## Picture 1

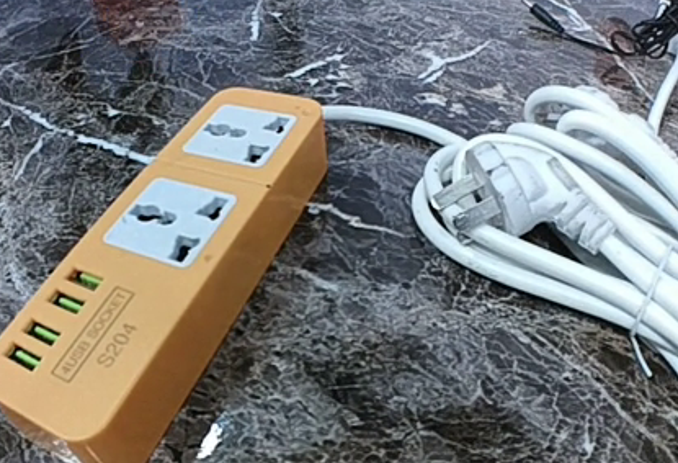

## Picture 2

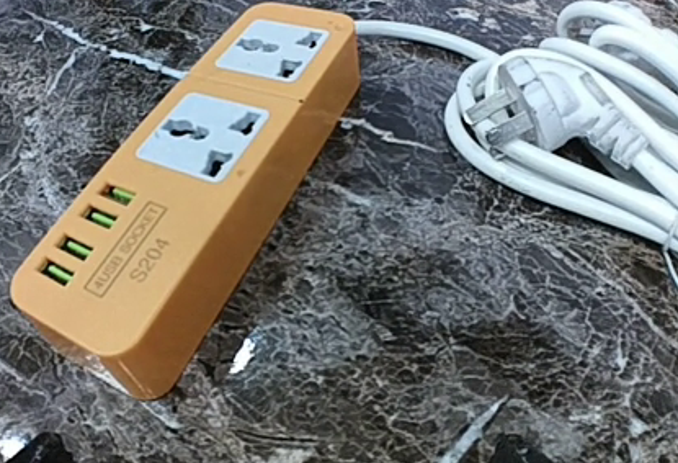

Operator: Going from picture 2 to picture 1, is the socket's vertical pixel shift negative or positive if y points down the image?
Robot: positive
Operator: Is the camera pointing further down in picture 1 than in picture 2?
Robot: no
